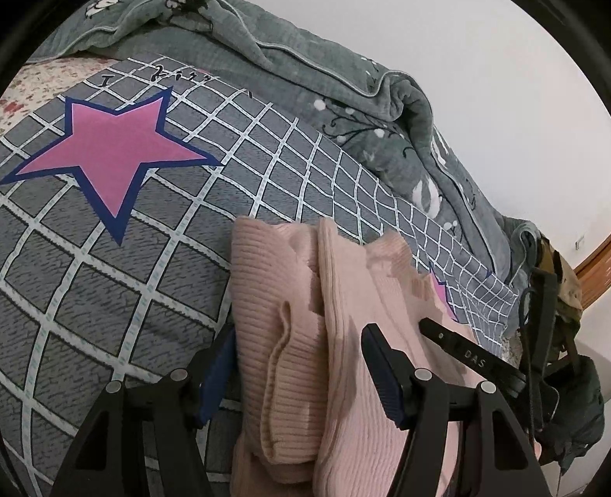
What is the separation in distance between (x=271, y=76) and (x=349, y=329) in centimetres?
35.6

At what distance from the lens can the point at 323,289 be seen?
0.441 ft

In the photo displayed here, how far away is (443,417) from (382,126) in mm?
423

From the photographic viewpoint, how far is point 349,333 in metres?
0.118

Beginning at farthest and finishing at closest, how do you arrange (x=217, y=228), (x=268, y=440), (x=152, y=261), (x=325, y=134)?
(x=325, y=134), (x=217, y=228), (x=152, y=261), (x=268, y=440)

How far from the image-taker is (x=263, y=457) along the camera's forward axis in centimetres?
6.6

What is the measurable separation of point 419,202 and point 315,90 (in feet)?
0.921

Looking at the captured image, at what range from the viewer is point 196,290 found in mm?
115

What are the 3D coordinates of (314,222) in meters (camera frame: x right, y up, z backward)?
(0.009, 0.025, -0.231)

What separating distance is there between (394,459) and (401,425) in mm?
55

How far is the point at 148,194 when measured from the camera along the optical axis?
0.126 meters

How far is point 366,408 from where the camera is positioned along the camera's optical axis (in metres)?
0.094

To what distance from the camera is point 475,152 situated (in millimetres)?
663

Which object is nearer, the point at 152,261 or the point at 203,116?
the point at 152,261

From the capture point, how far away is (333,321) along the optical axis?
0.118m

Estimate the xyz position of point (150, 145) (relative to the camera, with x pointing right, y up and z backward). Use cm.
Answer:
(-12.2, 8.5, -14.8)

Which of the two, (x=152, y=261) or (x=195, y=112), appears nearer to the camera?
(x=152, y=261)

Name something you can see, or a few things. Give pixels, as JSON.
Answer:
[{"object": "chair", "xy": [557, 346]}]
